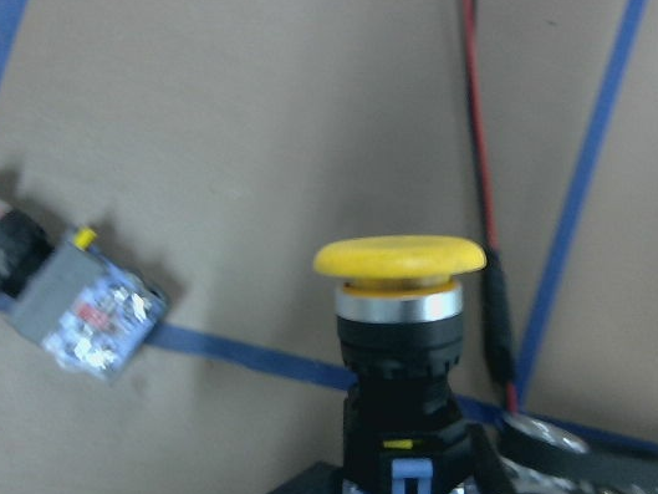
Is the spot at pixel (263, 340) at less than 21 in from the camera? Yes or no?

Yes

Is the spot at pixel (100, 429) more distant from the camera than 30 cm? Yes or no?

No

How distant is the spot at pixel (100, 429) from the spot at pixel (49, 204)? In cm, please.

8.6 cm

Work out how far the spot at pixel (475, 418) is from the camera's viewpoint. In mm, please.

252 mm

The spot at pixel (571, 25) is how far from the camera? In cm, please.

25.4 cm

